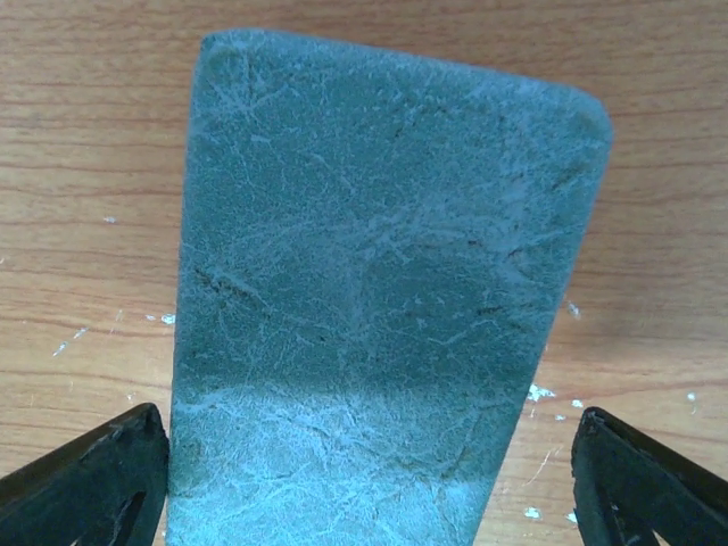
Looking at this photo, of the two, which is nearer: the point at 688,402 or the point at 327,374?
the point at 327,374

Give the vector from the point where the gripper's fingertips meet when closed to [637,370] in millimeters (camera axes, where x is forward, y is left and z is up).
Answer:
(14, -67, 8)

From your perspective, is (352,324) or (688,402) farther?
(688,402)

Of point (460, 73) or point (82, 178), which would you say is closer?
point (460, 73)

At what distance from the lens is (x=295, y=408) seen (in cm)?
8.2

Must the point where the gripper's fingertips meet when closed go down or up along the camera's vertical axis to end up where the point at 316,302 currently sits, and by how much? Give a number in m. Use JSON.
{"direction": "up", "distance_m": 0.027}

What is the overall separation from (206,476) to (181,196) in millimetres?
64

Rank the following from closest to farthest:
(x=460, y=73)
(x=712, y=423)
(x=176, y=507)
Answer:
(x=460, y=73)
(x=176, y=507)
(x=712, y=423)

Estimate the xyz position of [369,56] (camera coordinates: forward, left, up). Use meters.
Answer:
(0.063, -0.001, 0.030)

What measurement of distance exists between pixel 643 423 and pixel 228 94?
124mm

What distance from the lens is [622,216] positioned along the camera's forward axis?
0.323 ft

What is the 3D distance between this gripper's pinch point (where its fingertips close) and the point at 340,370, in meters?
0.023

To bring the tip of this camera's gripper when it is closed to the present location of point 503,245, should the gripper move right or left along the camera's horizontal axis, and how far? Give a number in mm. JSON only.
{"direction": "right", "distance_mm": 20}

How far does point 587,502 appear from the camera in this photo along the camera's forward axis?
8.6 cm

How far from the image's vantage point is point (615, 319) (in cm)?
10.6

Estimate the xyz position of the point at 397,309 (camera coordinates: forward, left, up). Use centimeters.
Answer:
(7.4, -0.6, -0.6)

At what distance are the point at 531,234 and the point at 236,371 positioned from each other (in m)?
0.056

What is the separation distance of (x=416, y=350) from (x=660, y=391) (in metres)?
0.076

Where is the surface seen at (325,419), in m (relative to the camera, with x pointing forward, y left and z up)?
(0.082, 0.007, -0.027)

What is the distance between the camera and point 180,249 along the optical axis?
0.246 feet

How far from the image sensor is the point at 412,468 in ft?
0.275

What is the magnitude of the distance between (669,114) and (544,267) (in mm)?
52

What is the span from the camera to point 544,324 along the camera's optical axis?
0.238ft

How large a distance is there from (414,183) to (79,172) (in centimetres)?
8.9

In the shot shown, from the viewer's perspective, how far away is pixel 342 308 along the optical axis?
7.5cm

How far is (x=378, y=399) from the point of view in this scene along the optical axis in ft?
0.263

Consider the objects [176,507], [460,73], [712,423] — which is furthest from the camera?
[712,423]
